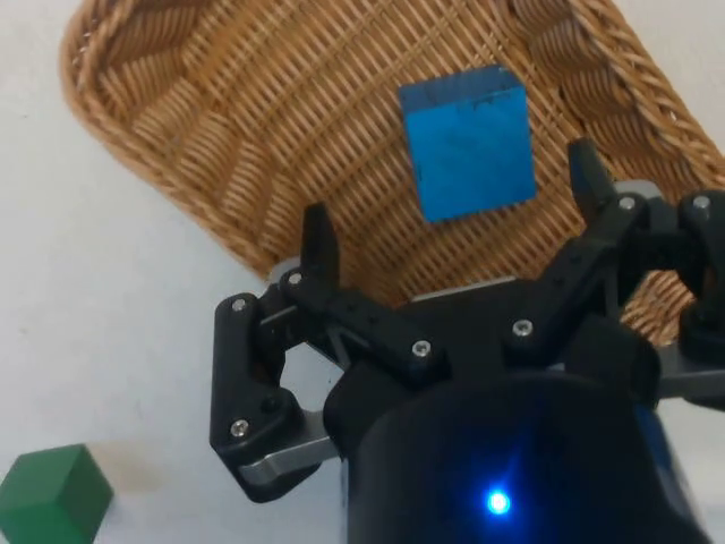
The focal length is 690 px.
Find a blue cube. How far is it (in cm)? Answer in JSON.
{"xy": [467, 142], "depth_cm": 28.5}
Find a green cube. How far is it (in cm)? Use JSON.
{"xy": [52, 494], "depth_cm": 43.0}
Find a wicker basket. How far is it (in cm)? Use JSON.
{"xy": [181, 137], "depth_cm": 31.2}
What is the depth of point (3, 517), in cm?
43.2
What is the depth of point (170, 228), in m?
0.383
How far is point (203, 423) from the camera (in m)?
0.458
